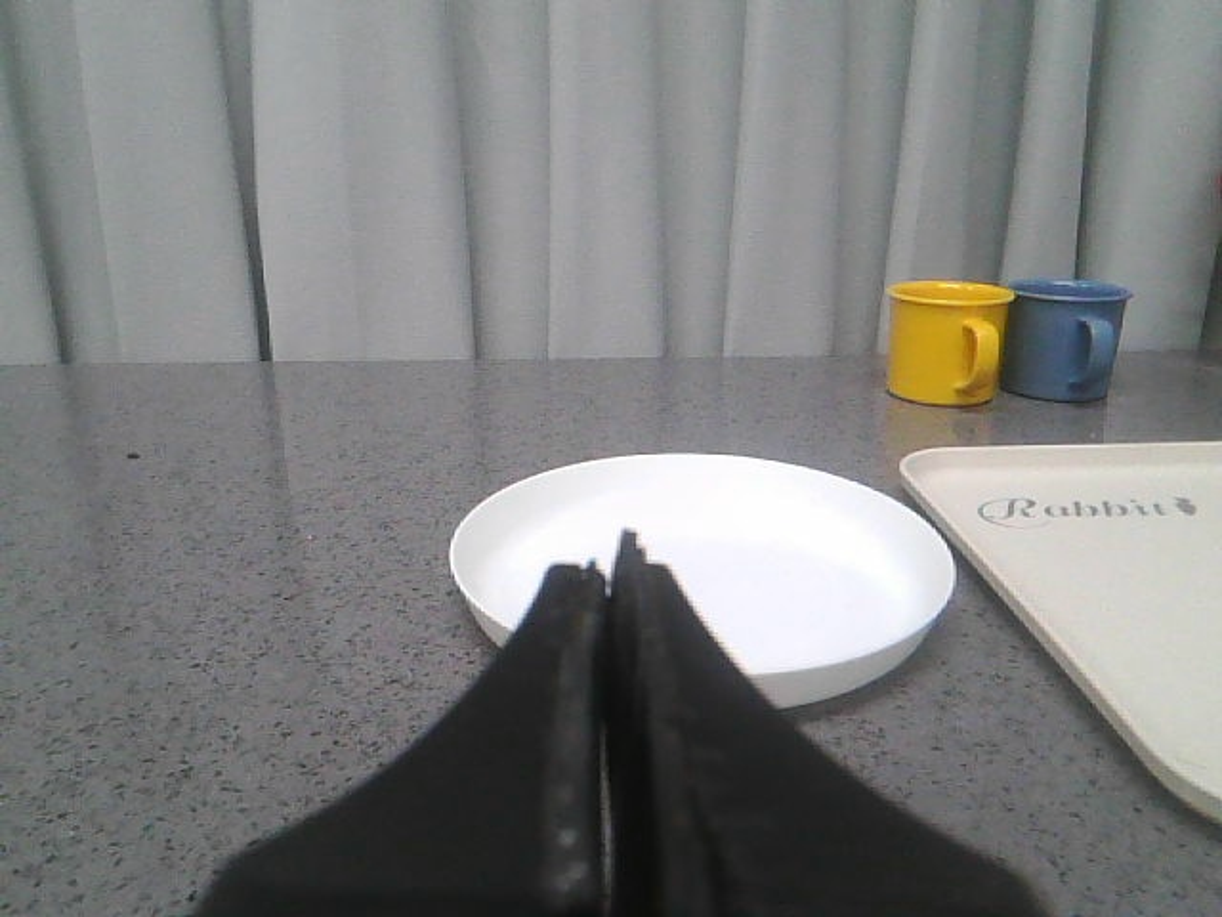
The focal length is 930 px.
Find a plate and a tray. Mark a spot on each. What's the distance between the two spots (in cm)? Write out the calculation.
Plate: at (812, 574), depth ~ 37.3 cm
Tray: at (1096, 539), depth ~ 39.6 cm
Gap in the image plane ~ 12.4 cm
Depth gap = 39.6 - 37.3 = 2.3 cm
Straight-line distance = sqrt(gap in the image plane**2 + depth gap**2) = sqrt(12.4**2 + 2.3**2) = 12.6 cm
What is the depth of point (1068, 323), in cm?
57.7
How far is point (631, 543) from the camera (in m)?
0.131
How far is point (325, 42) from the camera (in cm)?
63.6
